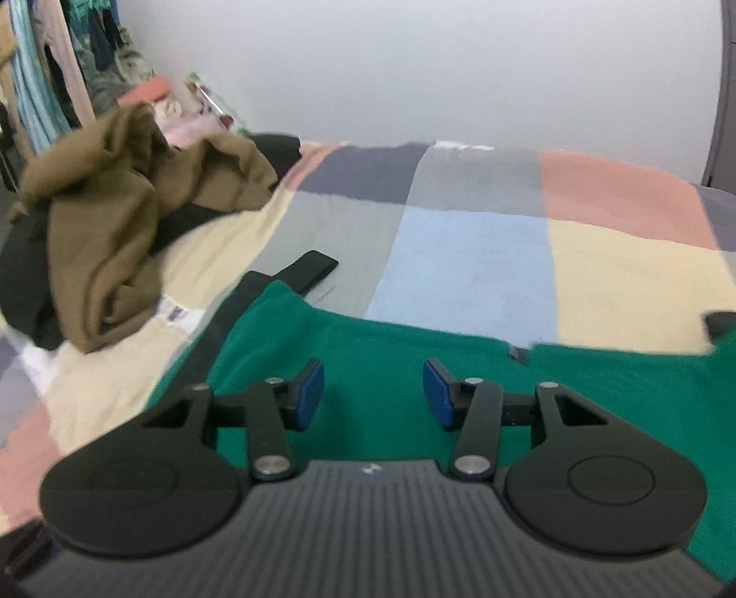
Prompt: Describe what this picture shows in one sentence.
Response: A black gripper with blue-tipped fingers faces a green cloth lying on a surface with a pastel patchwork pattern, with a bunched brown cloth to the left and a pale wall behind.

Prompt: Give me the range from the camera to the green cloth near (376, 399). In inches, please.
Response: roughly 8.0 inches

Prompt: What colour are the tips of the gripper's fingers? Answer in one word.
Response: Blue

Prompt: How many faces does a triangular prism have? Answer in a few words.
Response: Five faces

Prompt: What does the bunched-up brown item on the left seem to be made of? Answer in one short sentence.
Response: It seems to be made of soft fabric.

